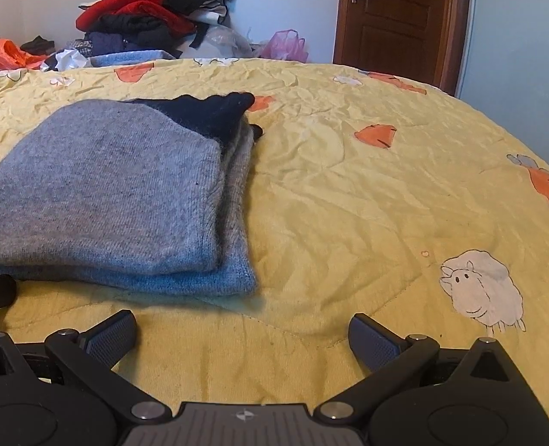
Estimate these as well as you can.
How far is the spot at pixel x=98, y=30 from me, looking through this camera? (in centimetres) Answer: Approximately 138.1 cm.
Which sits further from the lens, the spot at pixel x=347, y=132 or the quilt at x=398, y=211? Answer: It would be the spot at pixel x=347, y=132.
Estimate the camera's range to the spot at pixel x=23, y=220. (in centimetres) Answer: That's 16.0 cm.
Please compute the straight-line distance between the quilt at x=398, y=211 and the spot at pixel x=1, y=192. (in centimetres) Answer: About 29.0 cm, straight-line.
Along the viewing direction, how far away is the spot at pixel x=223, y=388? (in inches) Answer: The spot at pixel x=223, y=388 sits about 4.6 in away.
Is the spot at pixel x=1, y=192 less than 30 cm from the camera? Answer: Yep.
